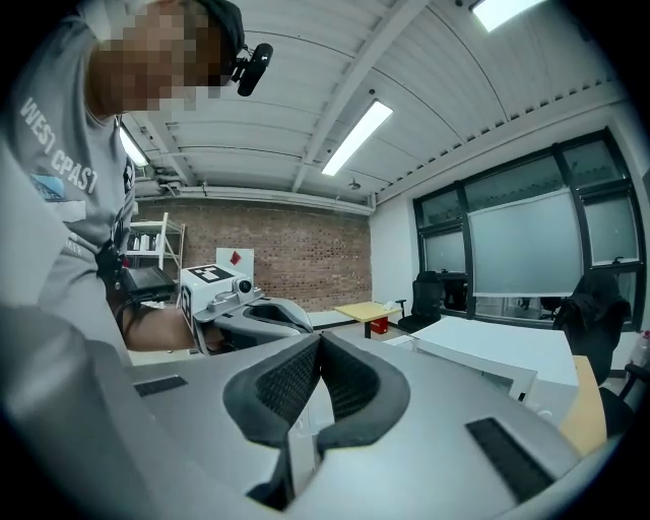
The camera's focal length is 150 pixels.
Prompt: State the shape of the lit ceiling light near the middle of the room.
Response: It is a long, narrow rectangle.

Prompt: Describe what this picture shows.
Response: A fisheye view over a grey gripper with black textured jaws shows a person in a grey sweatshirt holding a similar device in a room with a white ceiling, desks, chairs and large windows.

Prompt: In this picture, how far from the camera is pixel (316, 322)? No need to be exact. Spell it out.
Response: Three hundred two centimetres.

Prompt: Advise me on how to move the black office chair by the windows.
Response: Hold it by the backrest and push it slowly, keeping it clear of the nearby furniture.

